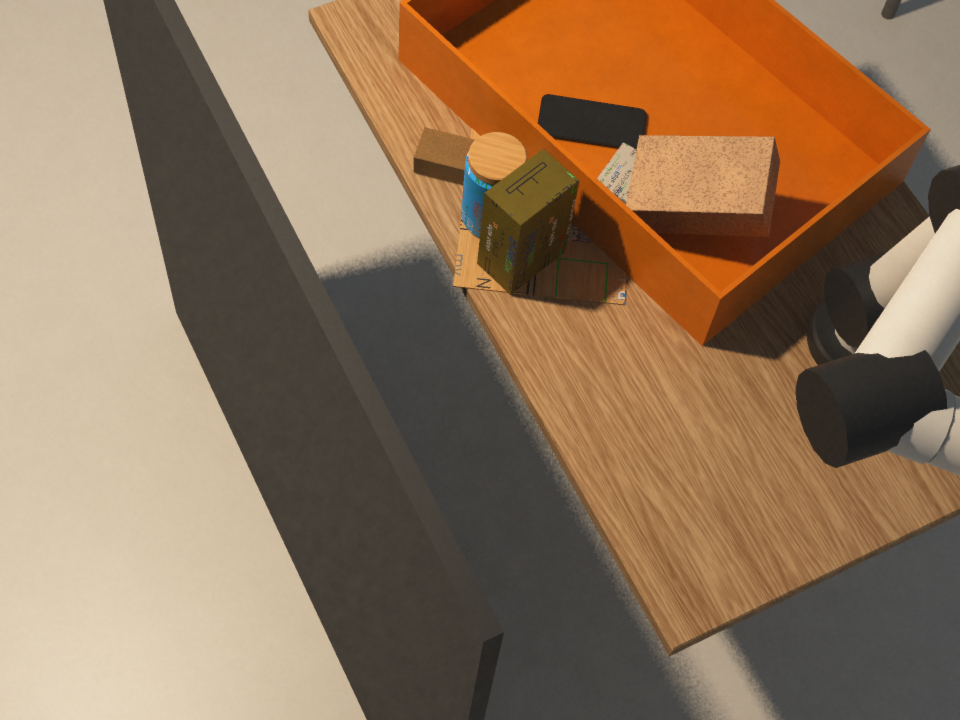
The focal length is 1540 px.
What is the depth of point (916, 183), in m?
2.96
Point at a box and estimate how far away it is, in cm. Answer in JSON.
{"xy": [526, 221], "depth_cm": 184.9}
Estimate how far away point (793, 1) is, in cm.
316.0
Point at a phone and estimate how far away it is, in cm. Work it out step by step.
Location: (591, 121)
Edge pixels: (539, 114), (644, 131)
Apparent size = sqrt((644 - 539)^2 + (131 - 114)^2) = 106 px
Real size: about 14.6 cm
Depth = focal length * real size / apparent size = 1540 * 14.6 / 106 = 212.1 cm
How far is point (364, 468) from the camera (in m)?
1.54
